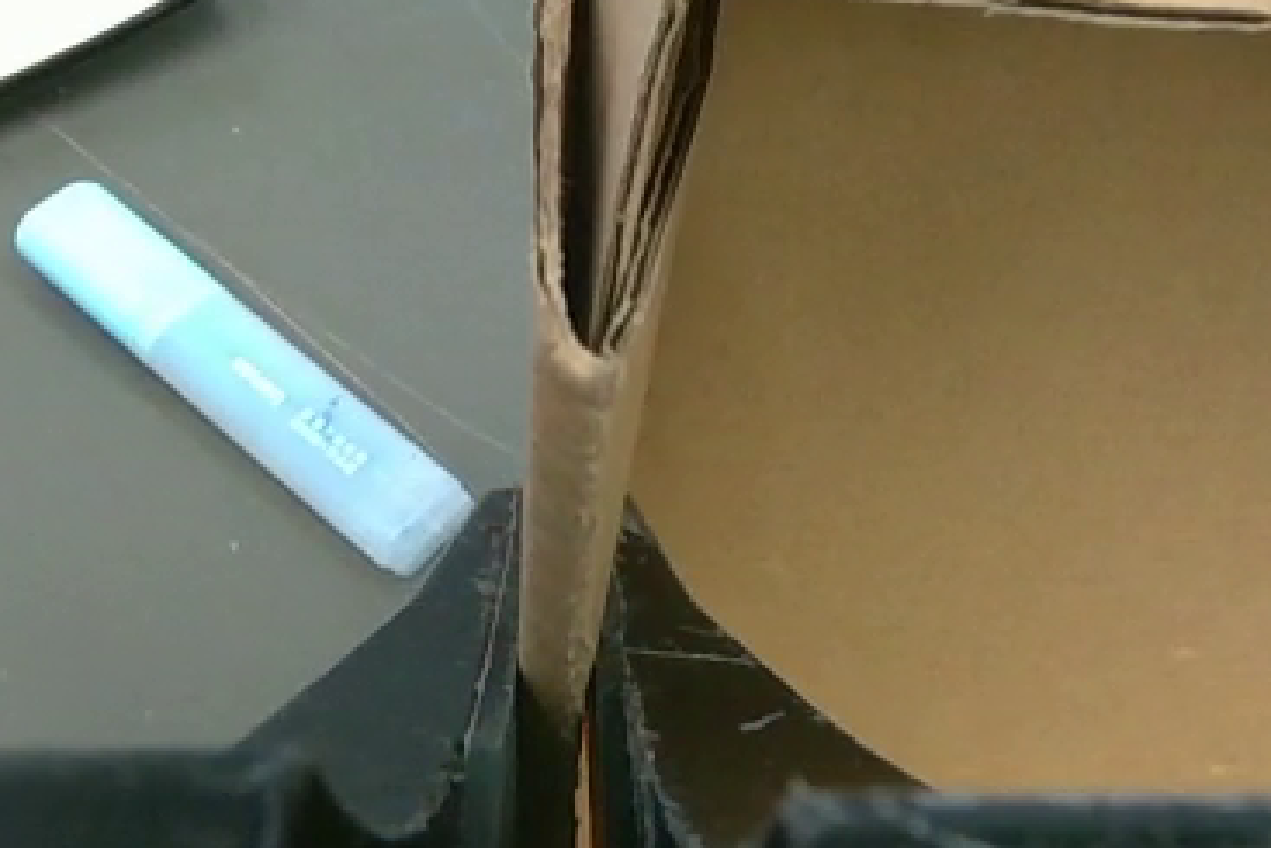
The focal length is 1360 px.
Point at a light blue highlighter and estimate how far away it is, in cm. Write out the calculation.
Position in the image: (337, 455)
Endpoints: (205, 416), (276, 331)
Apparent size = sqrt((276 - 205)^2 + (416 - 331)^2) = 111 px
Physical size ≈ 2.3 cm
Distance = focal length * physical size / apparent size = 1360 * 2.3 / 111 = 28.2 cm
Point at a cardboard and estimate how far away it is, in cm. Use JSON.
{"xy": [1092, 282], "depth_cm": 15.3}
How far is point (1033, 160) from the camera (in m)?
0.146
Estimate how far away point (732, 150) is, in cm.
14.3
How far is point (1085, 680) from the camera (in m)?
0.176
